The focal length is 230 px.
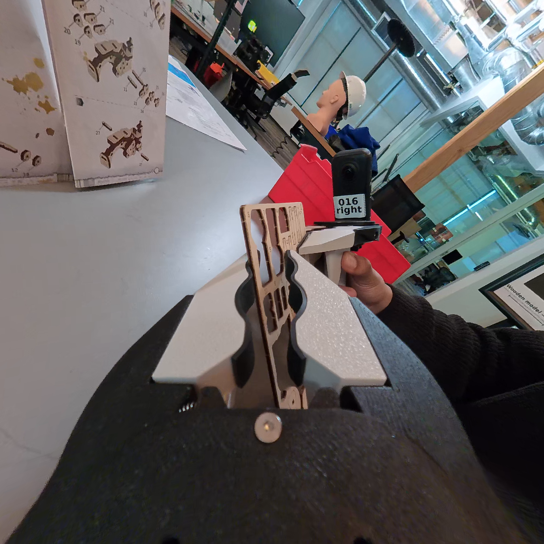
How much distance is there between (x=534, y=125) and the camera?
9.103 ft

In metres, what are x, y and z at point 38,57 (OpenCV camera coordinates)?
(-0.121, -0.111, 0.118)

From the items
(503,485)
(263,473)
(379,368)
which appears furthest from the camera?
(503,485)

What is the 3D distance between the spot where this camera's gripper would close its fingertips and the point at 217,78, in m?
4.463

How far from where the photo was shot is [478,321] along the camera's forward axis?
244.0 cm

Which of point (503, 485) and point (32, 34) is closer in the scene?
point (32, 34)

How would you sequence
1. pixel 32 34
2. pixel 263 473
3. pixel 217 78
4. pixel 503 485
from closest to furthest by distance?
pixel 263 473
pixel 32 34
pixel 503 485
pixel 217 78

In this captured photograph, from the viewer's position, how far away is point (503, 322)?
0.688m

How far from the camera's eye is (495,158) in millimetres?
4239

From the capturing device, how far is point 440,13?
10.473 ft

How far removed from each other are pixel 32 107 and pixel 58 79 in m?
0.022

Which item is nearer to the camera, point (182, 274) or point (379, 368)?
point (379, 368)

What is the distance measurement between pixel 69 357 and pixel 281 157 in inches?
176.82

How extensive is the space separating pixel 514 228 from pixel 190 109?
5441 mm

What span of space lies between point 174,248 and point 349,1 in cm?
747.6

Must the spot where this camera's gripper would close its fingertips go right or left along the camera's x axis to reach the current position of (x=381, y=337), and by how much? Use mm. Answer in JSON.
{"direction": "right", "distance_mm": 37}

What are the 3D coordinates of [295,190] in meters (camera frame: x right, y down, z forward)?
(0.041, -0.145, 0.406)

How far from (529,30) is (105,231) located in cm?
435.7

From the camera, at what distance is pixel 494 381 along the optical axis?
12.01 inches

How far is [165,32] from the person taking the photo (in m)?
0.176

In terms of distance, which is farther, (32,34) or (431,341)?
(431,341)

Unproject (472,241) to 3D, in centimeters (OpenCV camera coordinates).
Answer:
(345.4, -52.9, 392.7)

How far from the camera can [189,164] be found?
0.985ft

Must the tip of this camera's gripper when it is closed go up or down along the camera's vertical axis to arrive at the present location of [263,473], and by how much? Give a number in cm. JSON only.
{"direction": "down", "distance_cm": 5.3}

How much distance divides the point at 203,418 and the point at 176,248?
0.169 metres

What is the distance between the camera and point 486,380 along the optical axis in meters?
0.308

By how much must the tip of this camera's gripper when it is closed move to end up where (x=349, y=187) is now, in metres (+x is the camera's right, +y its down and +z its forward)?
(0.095, -0.089, 0.128)
